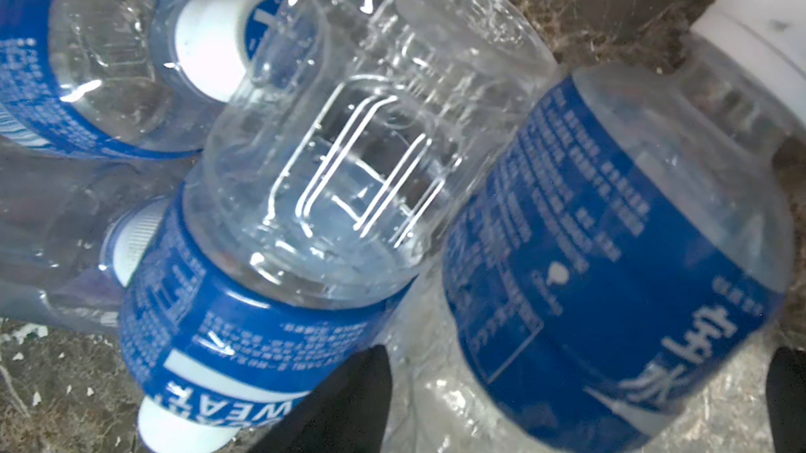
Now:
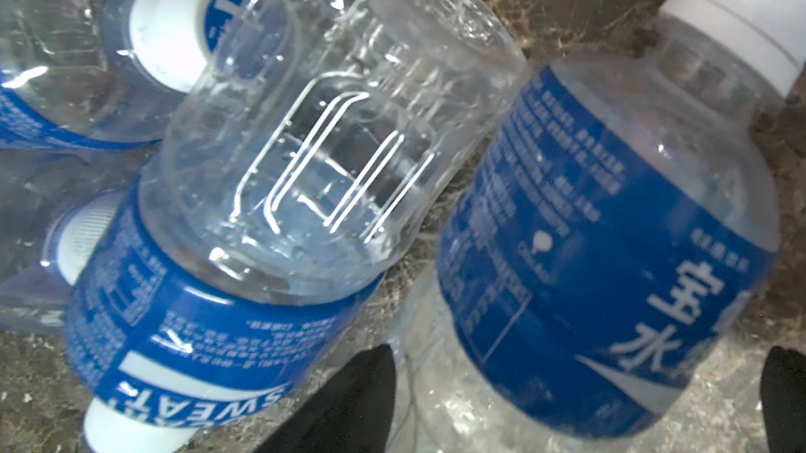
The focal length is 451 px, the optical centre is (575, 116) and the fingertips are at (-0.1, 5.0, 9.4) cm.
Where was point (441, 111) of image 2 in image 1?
[472, 116]
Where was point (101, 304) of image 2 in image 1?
[148, 302]
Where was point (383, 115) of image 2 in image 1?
[417, 121]
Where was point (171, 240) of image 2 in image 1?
[212, 243]
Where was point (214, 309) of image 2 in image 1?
[249, 311]
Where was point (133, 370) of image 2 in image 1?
[177, 368]
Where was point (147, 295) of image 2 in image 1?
[189, 295]
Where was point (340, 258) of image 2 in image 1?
[371, 262]
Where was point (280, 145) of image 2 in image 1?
[310, 149]
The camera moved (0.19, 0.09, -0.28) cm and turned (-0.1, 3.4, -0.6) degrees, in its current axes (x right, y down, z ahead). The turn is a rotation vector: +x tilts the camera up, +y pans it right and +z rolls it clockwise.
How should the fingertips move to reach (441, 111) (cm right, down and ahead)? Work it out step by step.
Same point in image 1: (472, 116)
Lens distortion: small
Corrected for the turn = (472, 116) rotated by (0.1, -3.4, 0.6) degrees = (443, 114)
Disparity in y = 114 − 111 = 3 px, too small to triangulate
Estimated depth ≈ 9.3 cm
Right of the camera = (x − centre x) × depth ÷ focal length = (441 − 575) × 9.3 ÷ 451 = -2.8 cm
Down from the camera = (y − centre y) × depth ÷ focal length = (111 − 116) × 9.3 ÷ 451 = -0.1 cm
From the fingertips = (right, down, depth) − fingertips = (-2.8, -0.1, 9.3) − (-0.1, 5.0, 9.4) = (-2.7, -5.1, -0.1) cm
Between the fingers? no
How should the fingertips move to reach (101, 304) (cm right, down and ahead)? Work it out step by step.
Same point in image 1: (148, 302)
Lens distortion: small
Corrected for the turn = (148, 302) rotated by (0.1, -3.4, 0.6) degrees = (92, 308)
Disparity in x = 92 − 101 = -9 px, too small to triangulate
Estimated depth ≈ 10.1 cm
Right of the camera ≈ -10.7 cm
Down from the camera ≈ 3.9 cm
From the fingertips = (right, down, depth) − fingertips = (-10.7, 3.9, 10.1) − (-0.1, 5.0, 9.4) = (-10.6, -1.1, 0.7) cm
Between the fingers? no
